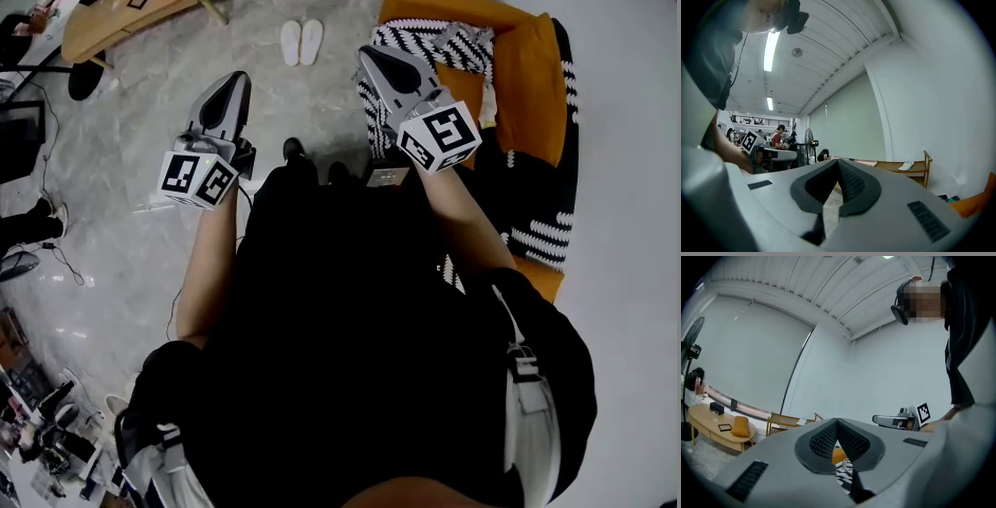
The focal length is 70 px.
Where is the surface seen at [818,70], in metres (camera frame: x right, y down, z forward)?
(-0.567, -1.496, 1.747)

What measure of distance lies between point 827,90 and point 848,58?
108.8cm

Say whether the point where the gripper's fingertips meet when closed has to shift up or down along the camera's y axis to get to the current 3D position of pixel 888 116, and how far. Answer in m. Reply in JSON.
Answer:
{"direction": "up", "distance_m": 0.179}

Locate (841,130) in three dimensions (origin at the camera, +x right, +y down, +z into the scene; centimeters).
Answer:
(6.5, 14.8, 186.3)

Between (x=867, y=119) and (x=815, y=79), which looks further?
(x=815, y=79)

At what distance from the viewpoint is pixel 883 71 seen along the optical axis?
103.0 cm

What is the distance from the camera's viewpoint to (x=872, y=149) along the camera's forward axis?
1.27 metres

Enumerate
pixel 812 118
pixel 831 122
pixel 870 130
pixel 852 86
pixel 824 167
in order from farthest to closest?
pixel 812 118, pixel 831 122, pixel 852 86, pixel 870 130, pixel 824 167

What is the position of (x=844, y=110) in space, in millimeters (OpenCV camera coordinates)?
(138, -358, 1830)

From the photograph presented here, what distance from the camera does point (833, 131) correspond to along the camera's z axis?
81.67 inches

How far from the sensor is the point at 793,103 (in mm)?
3009

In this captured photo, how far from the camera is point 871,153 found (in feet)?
4.17

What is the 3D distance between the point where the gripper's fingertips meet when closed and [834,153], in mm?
2032

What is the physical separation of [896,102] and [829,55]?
5.789ft

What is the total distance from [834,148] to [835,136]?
347 mm

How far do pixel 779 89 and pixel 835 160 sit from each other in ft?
10.42

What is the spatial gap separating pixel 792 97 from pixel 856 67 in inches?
101.62

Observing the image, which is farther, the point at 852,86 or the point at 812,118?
the point at 812,118

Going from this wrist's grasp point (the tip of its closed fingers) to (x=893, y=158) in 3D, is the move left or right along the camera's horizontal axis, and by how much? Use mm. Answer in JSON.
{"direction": "right", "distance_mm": 803}

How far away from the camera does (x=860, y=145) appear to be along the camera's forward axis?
1458 millimetres

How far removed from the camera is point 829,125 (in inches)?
88.37

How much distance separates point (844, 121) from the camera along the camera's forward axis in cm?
179.5

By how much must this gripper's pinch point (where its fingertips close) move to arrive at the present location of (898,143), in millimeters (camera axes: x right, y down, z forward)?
(844, 207, 747)

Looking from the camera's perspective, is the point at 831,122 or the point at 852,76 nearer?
the point at 852,76

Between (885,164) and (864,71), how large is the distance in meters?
1.81

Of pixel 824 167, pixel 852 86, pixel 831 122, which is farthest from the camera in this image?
pixel 831 122

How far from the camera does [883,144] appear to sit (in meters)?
1.14
